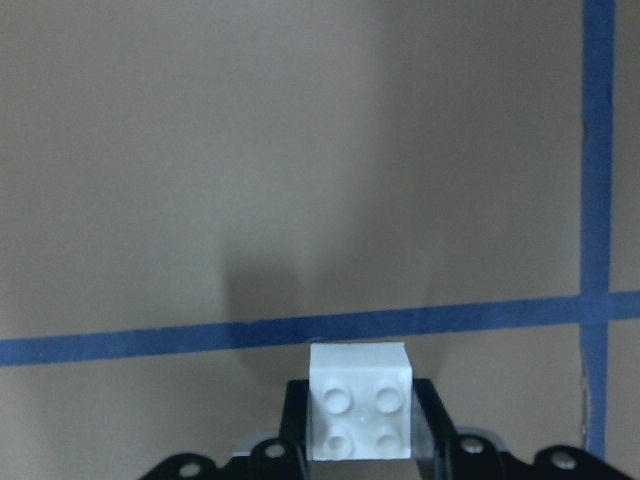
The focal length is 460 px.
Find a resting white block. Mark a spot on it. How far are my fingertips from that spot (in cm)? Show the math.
Where the fingertips would meet: at (358, 408), depth: about 16.0 cm
Resting white block: at (358, 380), depth: about 14.0 cm
Ahead = object depth - fingertip depth = 14.0 - 16.0 = -2.0 cm
Right of the fingertips: about -0.2 cm
Down from the fingertips: about -1.6 cm
Total distance = sqrt(ahead^2 + right^2 + down^2) = sqrt((-2.0)^2 + (-0.2)^2 + (-1.6)^2) = 2.6 cm
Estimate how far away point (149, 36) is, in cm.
14.6
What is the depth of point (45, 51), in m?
0.147
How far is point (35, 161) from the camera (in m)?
0.154
